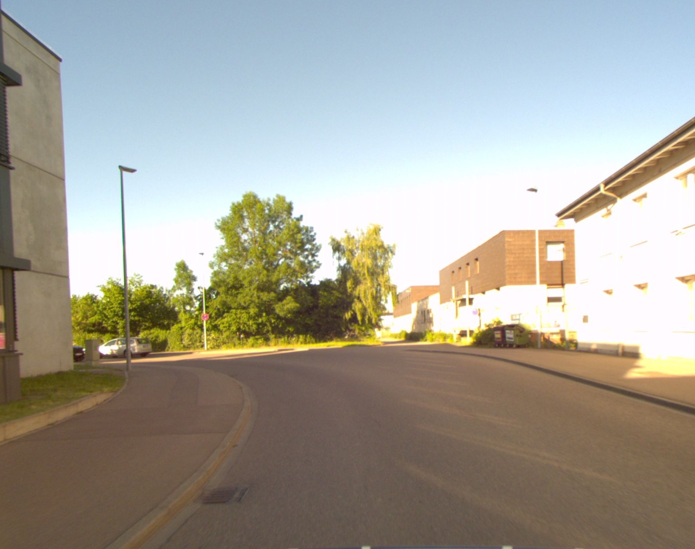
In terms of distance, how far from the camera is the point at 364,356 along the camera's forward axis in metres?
22.6

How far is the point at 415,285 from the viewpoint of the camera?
64581 mm

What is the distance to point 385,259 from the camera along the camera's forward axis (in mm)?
46317

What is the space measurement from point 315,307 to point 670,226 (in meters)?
33.7

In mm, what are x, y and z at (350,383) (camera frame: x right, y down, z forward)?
(125, 3398, 12712)

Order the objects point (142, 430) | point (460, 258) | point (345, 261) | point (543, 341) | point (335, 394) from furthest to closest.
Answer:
point (345, 261), point (460, 258), point (543, 341), point (335, 394), point (142, 430)

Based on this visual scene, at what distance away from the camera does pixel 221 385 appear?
1319 centimetres

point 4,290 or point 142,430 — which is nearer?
point 142,430

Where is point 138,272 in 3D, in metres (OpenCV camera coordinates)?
(-19.14, 0.05, 40.16)

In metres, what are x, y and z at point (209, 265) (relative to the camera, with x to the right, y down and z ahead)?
(-12.61, -0.64, 39.83)

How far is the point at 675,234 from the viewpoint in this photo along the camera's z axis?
12.3 m

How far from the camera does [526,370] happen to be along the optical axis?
1370 cm

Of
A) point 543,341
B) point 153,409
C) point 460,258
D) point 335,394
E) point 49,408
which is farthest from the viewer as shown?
point 460,258

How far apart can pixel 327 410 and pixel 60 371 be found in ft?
37.1

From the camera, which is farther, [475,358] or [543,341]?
[543,341]

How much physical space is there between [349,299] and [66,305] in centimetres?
3004

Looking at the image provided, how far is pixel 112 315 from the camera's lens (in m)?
36.9

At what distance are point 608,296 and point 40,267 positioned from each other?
20.9 metres

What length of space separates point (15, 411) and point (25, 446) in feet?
6.61

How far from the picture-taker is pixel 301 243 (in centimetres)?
3839

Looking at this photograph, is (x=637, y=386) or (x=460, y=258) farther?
(x=460, y=258)

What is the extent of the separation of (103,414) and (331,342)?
29.7m

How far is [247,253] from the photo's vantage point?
38.5 metres
